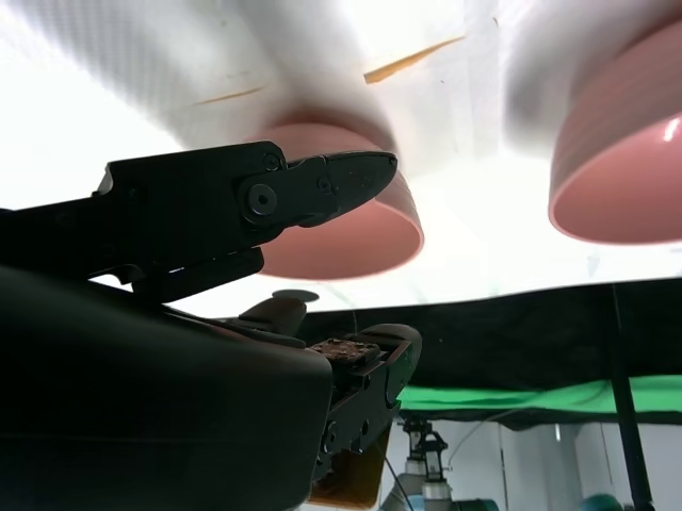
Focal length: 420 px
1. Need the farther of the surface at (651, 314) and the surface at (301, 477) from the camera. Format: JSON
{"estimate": "surface at (651, 314)"}
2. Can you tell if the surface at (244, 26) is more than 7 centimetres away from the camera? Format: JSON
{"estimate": true}
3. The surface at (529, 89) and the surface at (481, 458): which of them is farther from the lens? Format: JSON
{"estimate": "surface at (481, 458)"}
